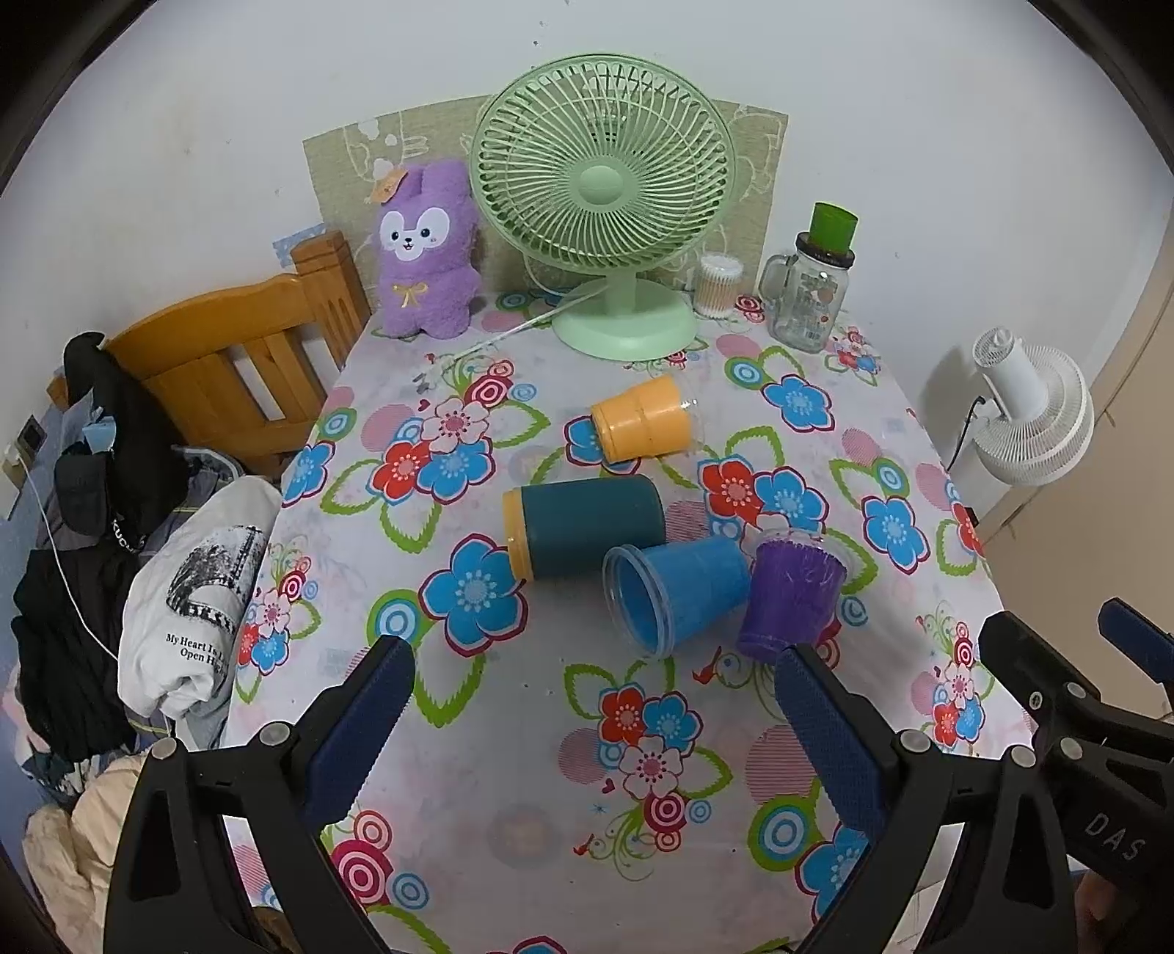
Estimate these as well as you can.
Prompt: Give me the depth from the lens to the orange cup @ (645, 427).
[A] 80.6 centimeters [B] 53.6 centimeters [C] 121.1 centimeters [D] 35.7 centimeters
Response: [D] 35.7 centimeters

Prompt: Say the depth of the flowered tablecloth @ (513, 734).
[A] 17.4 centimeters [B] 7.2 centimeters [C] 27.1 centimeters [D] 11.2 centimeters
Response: [C] 27.1 centimeters

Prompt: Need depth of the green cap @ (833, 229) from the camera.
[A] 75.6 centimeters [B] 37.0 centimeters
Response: [B] 37.0 centimeters

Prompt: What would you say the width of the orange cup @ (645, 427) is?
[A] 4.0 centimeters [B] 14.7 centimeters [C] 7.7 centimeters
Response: [C] 7.7 centimeters

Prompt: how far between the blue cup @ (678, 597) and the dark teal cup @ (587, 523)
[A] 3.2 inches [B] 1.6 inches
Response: [A] 3.2 inches

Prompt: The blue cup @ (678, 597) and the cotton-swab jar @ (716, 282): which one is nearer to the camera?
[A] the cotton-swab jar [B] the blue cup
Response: [B] the blue cup

